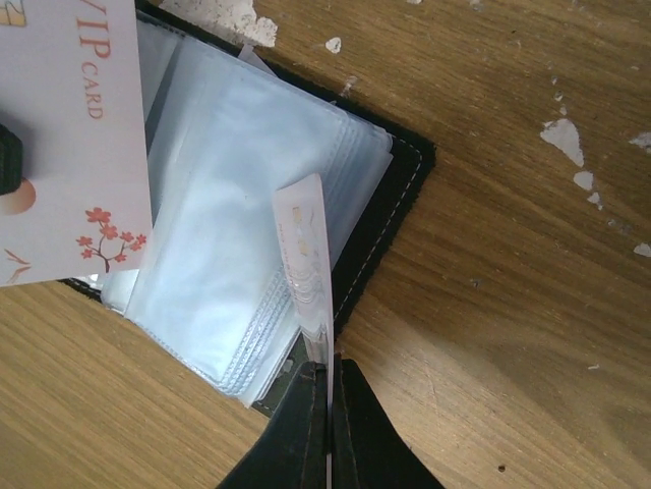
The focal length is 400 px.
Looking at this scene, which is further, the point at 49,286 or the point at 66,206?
the point at 49,286

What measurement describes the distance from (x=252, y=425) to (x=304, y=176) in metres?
0.094

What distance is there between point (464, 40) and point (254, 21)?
0.202ft

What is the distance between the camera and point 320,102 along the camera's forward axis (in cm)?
10.8

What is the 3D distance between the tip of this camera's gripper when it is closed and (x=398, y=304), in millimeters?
37

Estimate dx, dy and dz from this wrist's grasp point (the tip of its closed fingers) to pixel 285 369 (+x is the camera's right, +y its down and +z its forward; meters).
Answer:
(-0.014, 0.007, 0.032)

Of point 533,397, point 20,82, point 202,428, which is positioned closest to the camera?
point 20,82

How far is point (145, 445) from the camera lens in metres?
0.162

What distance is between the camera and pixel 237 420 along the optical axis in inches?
5.78

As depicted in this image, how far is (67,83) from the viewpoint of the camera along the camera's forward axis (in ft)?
0.324

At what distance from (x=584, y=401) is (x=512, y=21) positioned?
10.5 cm

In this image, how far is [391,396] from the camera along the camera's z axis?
0.420 ft

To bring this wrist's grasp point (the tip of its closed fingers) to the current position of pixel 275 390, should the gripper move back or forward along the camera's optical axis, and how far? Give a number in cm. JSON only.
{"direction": "forward", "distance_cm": 3.6}

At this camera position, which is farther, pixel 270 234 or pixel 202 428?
pixel 202 428

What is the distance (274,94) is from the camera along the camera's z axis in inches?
4.29

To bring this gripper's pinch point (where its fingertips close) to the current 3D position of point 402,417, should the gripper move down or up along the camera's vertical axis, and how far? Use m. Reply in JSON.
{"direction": "down", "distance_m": 0.022}

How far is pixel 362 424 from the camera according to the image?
0.206 ft

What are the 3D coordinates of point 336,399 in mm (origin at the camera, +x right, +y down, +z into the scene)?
(2, 29, 75)

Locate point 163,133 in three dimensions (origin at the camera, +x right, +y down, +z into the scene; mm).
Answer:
(-51, -35, 124)

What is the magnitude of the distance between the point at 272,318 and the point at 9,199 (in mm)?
77

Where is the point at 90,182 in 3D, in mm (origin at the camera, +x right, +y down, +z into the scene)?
(-68, -18, 113)

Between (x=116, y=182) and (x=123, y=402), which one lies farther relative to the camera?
(x=123, y=402)

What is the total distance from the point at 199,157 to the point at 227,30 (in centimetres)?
4.1

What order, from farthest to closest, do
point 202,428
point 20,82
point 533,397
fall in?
point 202,428 → point 533,397 → point 20,82

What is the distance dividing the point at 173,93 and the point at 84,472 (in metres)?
0.168

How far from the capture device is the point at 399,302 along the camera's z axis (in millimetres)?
122

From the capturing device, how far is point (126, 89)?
0.349 ft
